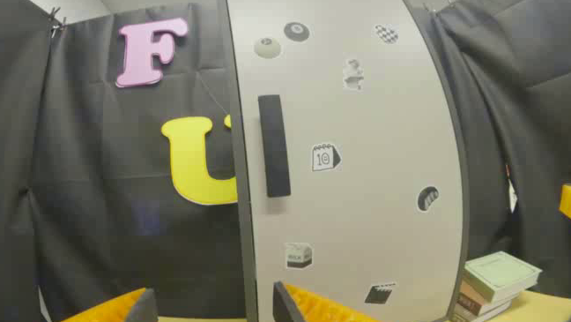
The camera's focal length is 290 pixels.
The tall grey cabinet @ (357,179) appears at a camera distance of 0.396 m.
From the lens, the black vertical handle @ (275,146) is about 0.348 m away.
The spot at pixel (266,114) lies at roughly 0.350 m from the camera.
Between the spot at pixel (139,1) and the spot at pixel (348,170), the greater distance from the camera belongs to the spot at pixel (139,1).
